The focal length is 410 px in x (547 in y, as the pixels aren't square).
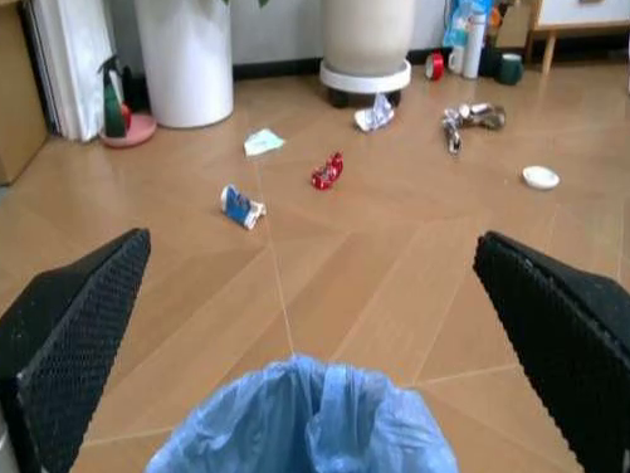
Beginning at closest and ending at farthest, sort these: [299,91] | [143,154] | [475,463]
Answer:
[475,463], [143,154], [299,91]

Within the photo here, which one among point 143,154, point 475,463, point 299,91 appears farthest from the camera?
point 299,91

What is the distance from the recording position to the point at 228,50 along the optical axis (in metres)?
1.598

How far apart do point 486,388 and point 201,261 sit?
0.632 metres

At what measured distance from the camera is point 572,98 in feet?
6.060

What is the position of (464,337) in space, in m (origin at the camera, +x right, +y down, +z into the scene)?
(0.286, 0.146, 0.808)

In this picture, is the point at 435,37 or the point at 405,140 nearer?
the point at 405,140

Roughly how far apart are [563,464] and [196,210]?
2.998 feet

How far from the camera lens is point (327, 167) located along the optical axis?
1.229 meters

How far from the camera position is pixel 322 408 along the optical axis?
390 mm

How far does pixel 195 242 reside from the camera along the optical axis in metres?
1.016

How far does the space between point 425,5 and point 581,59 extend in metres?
0.895

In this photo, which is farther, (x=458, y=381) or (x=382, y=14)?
(x=382, y=14)

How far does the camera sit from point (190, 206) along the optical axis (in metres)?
1.140

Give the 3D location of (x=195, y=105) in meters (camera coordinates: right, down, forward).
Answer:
(-0.467, -0.384, 1.544)

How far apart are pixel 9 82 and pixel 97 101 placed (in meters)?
0.289

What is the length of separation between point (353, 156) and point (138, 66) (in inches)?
44.23

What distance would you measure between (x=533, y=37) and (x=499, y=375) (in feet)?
6.294

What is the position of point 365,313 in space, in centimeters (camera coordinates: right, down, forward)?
(10.1, 11.9, 84.8)

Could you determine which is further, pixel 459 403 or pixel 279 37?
pixel 279 37

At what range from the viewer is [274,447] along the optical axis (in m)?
0.418

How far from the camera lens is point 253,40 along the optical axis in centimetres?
202.4

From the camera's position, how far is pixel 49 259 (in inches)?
37.41
